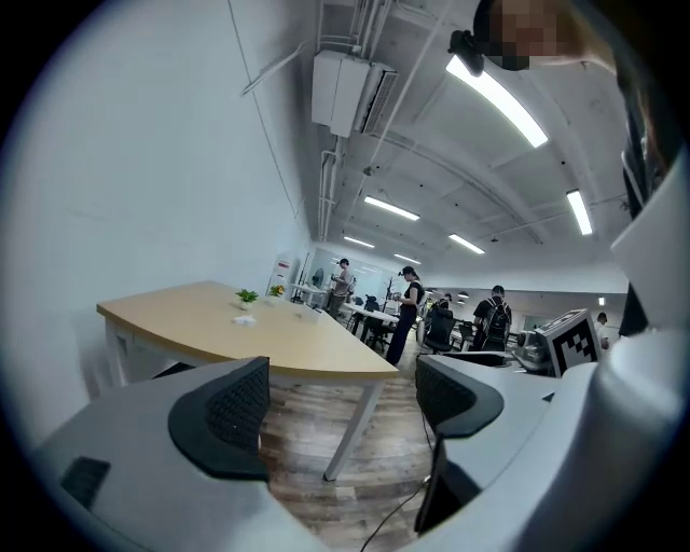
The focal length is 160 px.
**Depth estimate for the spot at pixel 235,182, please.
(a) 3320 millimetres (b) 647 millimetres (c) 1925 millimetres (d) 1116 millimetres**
d

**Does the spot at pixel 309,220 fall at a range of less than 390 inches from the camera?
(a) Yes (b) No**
a

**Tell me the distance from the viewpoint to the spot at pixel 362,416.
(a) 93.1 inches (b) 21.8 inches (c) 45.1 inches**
b

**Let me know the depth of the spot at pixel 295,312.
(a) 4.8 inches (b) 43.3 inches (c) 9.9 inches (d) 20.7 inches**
b

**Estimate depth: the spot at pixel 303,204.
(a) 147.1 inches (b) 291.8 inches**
a

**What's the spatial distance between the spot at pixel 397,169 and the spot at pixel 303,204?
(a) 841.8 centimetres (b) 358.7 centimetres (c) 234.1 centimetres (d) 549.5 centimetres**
c

